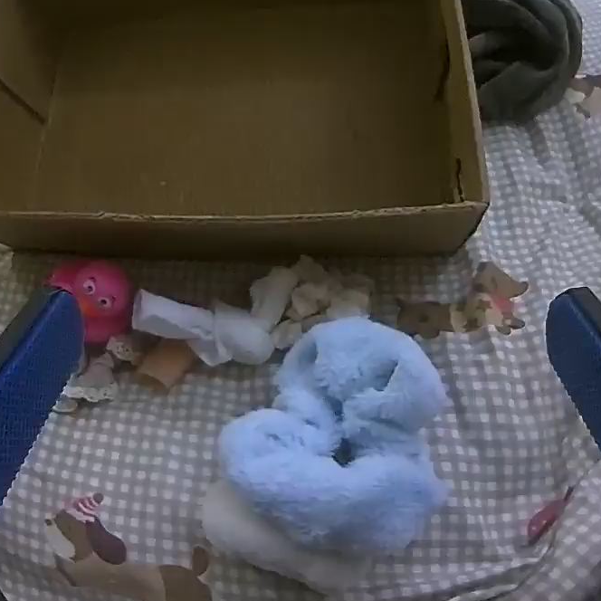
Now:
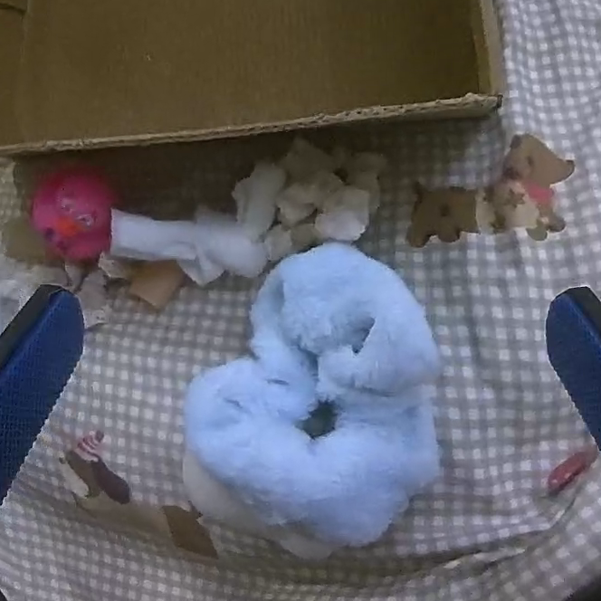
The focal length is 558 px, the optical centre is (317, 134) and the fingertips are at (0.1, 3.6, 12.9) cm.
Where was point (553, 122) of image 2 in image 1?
[509, 256]
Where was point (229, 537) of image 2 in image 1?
[233, 592]
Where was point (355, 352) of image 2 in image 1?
[379, 390]
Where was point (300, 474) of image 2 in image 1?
[343, 481]
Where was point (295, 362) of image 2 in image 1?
[322, 407]
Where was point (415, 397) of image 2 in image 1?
[419, 444]
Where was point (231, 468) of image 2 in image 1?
[274, 484]
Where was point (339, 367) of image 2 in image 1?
[368, 401]
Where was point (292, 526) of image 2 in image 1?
[329, 538]
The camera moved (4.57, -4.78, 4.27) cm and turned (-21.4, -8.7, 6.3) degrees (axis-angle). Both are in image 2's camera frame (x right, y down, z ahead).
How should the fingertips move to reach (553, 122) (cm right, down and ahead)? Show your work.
Same point in image 1: (509, 256)
Lens distortion: too large to triangulate
Depth: about 22.6 cm
Right of the camera: about 10.2 cm
Down from the camera: about -0.5 cm
From the fingertips = (right, down, depth) - fingertips = (10.2, -0.5, 22.6) - (0.1, 3.6, 12.9) = (10.1, -4.1, 9.7) cm
Between the fingers? no
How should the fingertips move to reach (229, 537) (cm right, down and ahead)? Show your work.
Same point in image 1: (233, 592)
Lens distortion: too large to triangulate
Depth: about 17.1 cm
Right of the camera: about -3.4 cm
Down from the camera: about 15.5 cm
From the fingertips = (right, down, depth) - fingertips = (-3.4, 15.5, 17.1) - (0.1, 3.6, 12.9) = (-3.5, 11.9, 4.2) cm
Between the fingers? no
